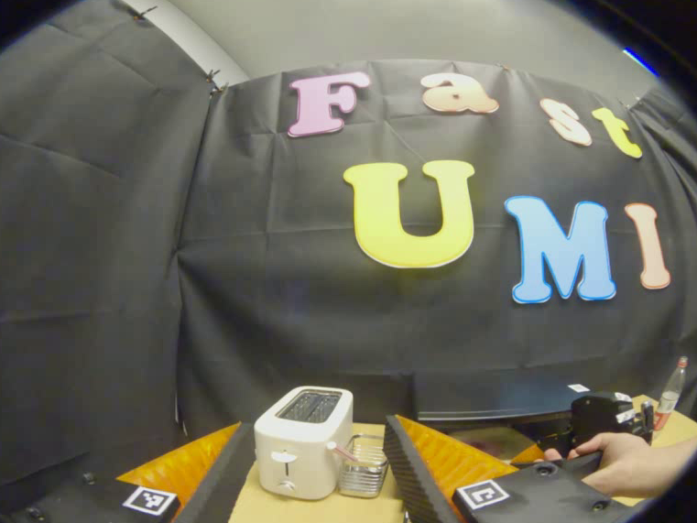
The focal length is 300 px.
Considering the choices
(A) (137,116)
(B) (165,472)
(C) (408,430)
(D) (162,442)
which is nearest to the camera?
(B) (165,472)

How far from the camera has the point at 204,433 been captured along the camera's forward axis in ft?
2.28

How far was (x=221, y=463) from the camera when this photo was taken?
8.3 centimetres

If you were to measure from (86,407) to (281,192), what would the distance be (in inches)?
31.99

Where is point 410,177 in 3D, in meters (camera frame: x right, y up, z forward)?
(0.176, 0.266, 0.773)

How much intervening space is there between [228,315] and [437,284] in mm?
556

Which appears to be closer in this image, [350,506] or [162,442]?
[350,506]

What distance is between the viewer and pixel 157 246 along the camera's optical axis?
0.66m

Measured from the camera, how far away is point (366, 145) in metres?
0.82

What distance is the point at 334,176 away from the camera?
80.2 centimetres

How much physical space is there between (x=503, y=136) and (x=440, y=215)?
1.346 ft

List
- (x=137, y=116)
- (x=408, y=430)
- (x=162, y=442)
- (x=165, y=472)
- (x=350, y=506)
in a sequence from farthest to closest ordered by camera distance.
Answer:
(x=137, y=116)
(x=162, y=442)
(x=350, y=506)
(x=408, y=430)
(x=165, y=472)

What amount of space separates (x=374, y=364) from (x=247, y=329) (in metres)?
0.35

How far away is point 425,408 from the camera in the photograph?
37.4 centimetres

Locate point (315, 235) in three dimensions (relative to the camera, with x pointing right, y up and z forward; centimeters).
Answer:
(-8.4, 7.6, 75.4)

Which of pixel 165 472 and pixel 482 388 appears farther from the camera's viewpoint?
pixel 482 388

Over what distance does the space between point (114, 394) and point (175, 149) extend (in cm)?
83.2

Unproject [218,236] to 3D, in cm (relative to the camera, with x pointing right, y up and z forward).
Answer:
(-37.0, 8.8, 78.2)

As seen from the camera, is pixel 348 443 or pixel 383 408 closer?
pixel 348 443

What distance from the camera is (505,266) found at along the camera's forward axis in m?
0.67

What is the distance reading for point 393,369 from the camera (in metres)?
0.67

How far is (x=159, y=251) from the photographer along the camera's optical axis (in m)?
0.67

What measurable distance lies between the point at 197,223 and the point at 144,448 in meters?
0.75
